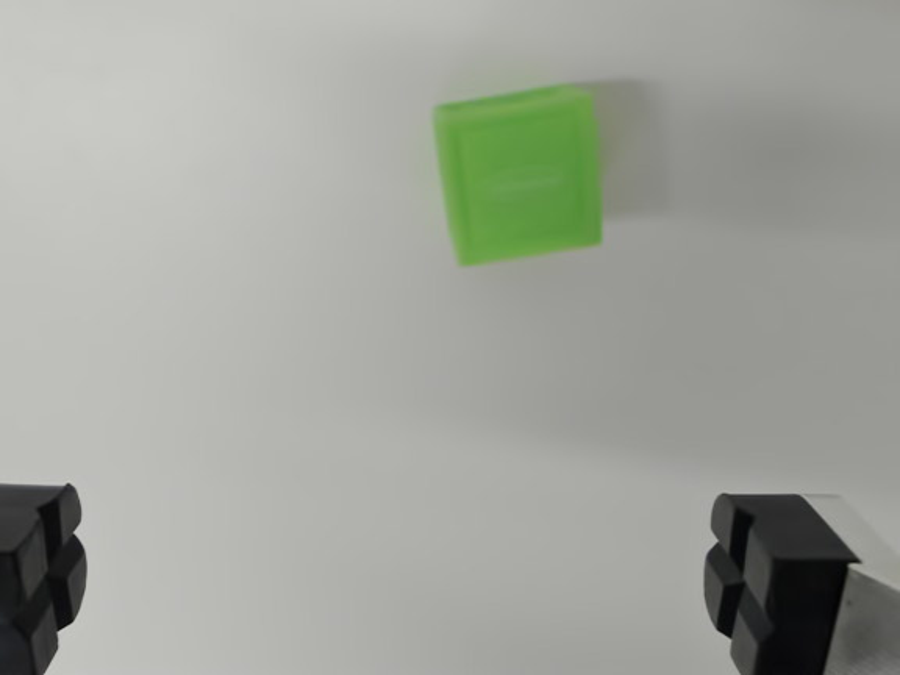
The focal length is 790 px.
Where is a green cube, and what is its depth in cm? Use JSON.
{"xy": [516, 152], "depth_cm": 28.1}
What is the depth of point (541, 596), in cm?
39.2
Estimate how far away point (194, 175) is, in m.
0.331
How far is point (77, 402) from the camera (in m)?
0.360
